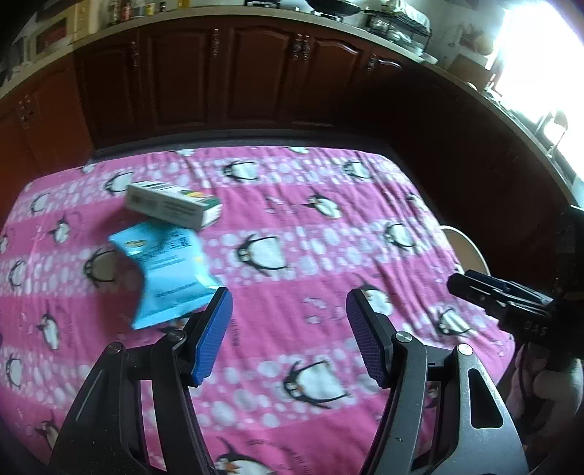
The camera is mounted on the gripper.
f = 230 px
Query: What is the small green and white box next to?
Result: It is next to the light blue packet on the patterned cloth.
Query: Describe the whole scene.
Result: A table covered with a pink patterned cloth holds a couple of small packaged items on its left side. Dark wooden cabinet doors line the back, with various things resting on the surface above them. Two black gripper fingers reach in from the bottom, and a dark mechanical part is visible at the right edge.
Query: Estimate the distance between the camera and the spot at column 397, row 71. In millimetres, please. Digits only.
Result: 978
Query: Please compute the straight-line distance between the point at column 465, row 249 and the pink penguin-print table cloth at column 292, row 255. In millimetres, please. Digits only.
Result: 525
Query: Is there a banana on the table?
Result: No, there is no banana on the table.
